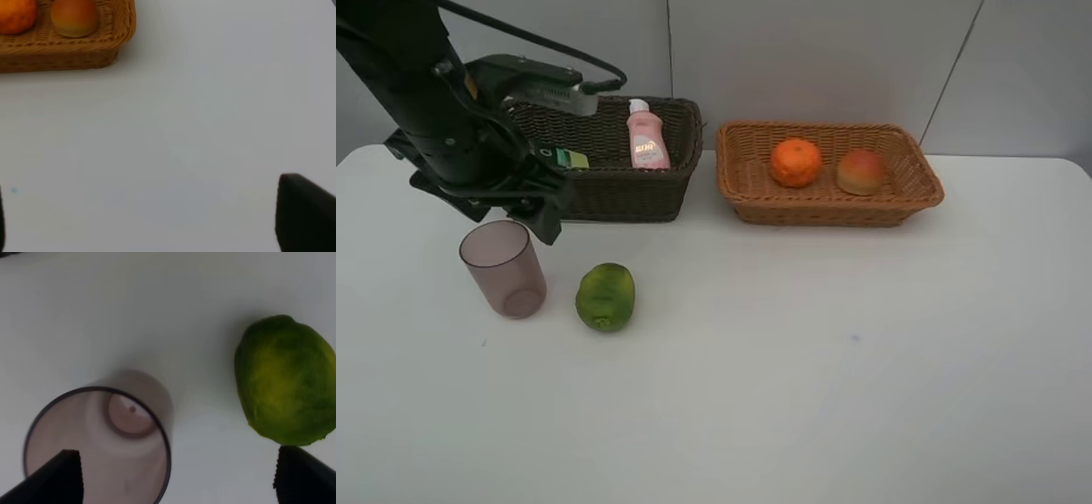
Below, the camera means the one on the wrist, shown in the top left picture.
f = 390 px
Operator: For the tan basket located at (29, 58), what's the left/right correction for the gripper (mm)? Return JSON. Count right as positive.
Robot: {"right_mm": -130}
